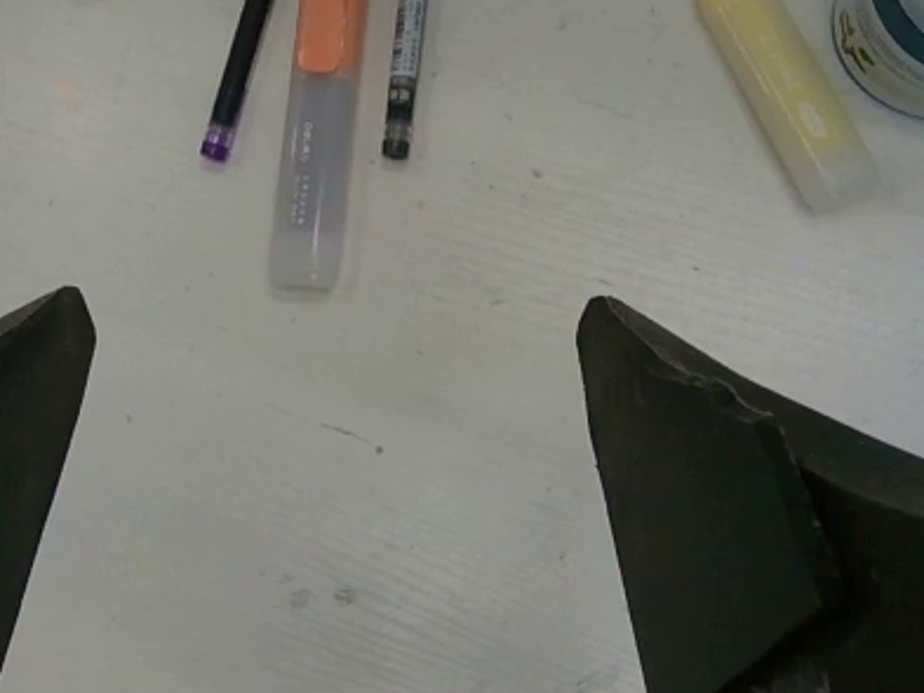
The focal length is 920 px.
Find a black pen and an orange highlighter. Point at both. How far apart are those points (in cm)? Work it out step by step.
Black pen: at (405, 8), depth ≈ 32.5 cm
Orange highlighter: at (316, 123), depth ≈ 32.1 cm
Difference across the image ≈ 5.1 cm
Depth difference = 32.5 − 32.1 = 0.4 cm
Straight-line distance = √(difference across the image² + depth difference²) = √(5.1² + 0.4²) = 5.1 cm
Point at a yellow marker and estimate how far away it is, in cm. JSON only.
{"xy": [777, 71], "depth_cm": 29.3}
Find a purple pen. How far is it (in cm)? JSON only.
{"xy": [250, 12], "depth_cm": 33.7}
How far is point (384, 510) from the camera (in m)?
0.304
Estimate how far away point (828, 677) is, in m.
0.072
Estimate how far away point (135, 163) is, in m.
0.343
